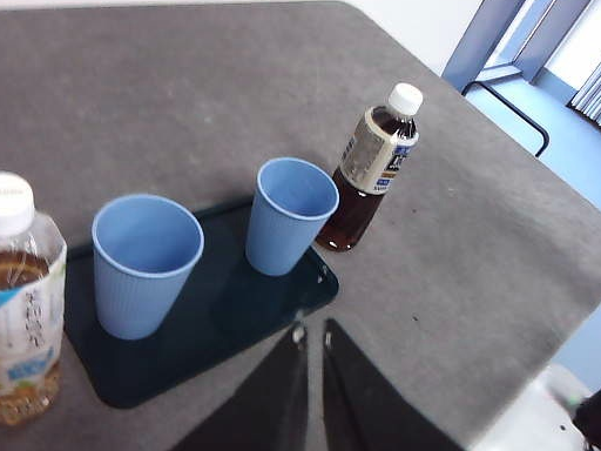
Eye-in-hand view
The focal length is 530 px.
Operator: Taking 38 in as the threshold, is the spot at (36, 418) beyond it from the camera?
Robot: No.
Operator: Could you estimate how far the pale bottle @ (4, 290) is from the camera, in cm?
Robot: 30.5 cm.
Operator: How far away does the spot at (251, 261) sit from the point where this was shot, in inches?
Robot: 23.3 in.
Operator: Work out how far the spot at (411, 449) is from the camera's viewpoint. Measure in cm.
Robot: 7.3 cm.
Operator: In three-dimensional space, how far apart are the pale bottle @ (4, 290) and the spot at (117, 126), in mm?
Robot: 409 mm.
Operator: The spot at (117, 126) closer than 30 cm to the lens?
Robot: No.
